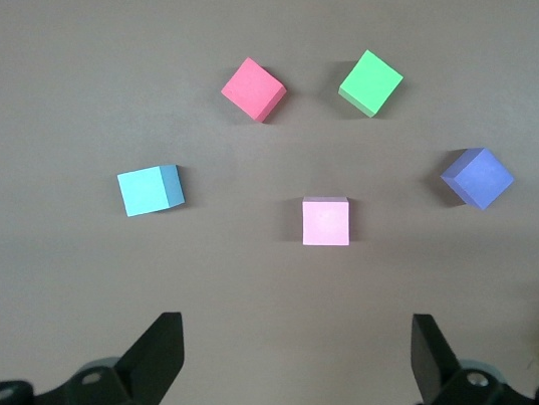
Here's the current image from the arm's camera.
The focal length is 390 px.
A person stands in front of the camera, facing it. Which of their hands, right or left, is nearer to the green block at pixel (370, 83)? left
If a sheet were pulled sideways across the picture so it covered the purple block at pixel (477, 175) before the green block at pixel (370, 83), which side would it come from, left or right? right
If a tool sweeps the purple block at pixel (477, 175) leftward in the camera image, does the purple block at pixel (477, 175) get closer to the pink block at pixel (252, 88)? yes
After a quarter turn clockwise of the image, which of the green block at pixel (370, 83) or the purple block at pixel (477, 175) lies closer to the right edge? the green block
